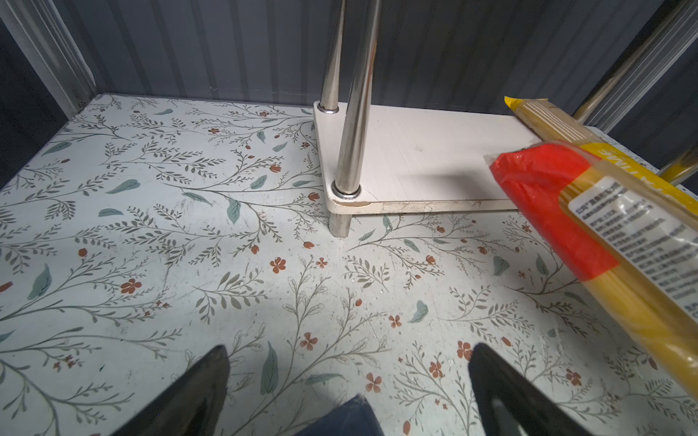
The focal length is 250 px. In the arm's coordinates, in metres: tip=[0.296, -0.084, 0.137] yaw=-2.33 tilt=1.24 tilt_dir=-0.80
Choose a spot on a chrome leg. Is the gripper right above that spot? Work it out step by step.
Chrome leg: pixel (328, 105)
Spot straight below the gripper: (325, 415)
Gap right in the image ≈ -0.019 m
Gap up in the image ≈ 0.312 m
Image right, in the arm's axes = (cos(yaw), sin(yaw)) = (cos(-2.33), sin(-2.33)) = (-0.688, -0.725)
Image up, in the arm's axes = (-sin(yaw), cos(yaw)) = (0.725, -0.688)
Move = gap right · image right + gap up · image up = -0.019 · (-0.688, -0.725) + 0.312 · (0.725, -0.688) = (0.239, -0.201) m
New position = tip + move = (0.296, -0.084) + (0.239, -0.201) = (0.535, -0.285) m
Distance to move = √(0.239² + (-0.201)²) = 0.312 m
Lined up (within 0.02 m)? 0.312 ≥ 0.02, so no
